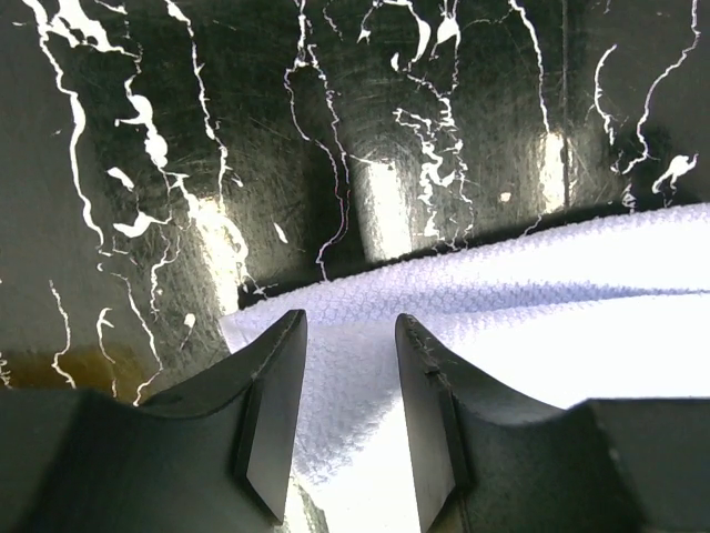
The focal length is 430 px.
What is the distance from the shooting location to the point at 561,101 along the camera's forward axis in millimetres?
185

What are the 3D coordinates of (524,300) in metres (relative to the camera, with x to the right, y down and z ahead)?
(0.068, 0.012, 0.176)

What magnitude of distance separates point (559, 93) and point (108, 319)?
224mm

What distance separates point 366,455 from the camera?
0.153 m

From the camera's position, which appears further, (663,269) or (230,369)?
(663,269)

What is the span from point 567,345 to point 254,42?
0.556ft

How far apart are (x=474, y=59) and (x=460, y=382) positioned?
0.144 metres

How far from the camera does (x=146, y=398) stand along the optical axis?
20.9cm

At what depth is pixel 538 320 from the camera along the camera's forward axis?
16.7 cm

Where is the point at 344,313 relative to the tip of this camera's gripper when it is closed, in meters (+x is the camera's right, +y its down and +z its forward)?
(-0.003, -0.002, 0.024)

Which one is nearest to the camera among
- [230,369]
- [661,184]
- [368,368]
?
[230,369]

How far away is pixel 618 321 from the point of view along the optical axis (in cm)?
17.2

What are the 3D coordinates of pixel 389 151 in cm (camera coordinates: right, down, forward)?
(1.4, -5.1, 18.5)

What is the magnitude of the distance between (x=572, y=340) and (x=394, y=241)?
0.084 meters

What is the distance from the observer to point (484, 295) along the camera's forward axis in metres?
0.175

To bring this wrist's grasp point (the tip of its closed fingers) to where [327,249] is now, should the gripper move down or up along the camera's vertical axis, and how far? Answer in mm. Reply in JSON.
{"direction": "up", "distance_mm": 29}

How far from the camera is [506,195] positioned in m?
0.195

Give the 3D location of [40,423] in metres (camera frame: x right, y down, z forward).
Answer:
(-0.024, 0.012, 0.032)

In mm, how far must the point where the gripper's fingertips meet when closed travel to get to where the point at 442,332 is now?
35

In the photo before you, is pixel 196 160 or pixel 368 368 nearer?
pixel 368 368

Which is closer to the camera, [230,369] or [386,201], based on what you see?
[230,369]

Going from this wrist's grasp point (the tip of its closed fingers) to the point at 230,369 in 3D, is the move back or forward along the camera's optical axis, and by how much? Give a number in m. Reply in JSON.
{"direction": "back", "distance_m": 0.057}

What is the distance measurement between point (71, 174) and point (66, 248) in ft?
0.105

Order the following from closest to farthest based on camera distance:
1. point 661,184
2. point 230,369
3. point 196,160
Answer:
point 230,369 < point 196,160 < point 661,184

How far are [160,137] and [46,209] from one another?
58 millimetres

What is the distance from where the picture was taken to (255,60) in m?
0.170

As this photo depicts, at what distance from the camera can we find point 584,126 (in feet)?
0.619
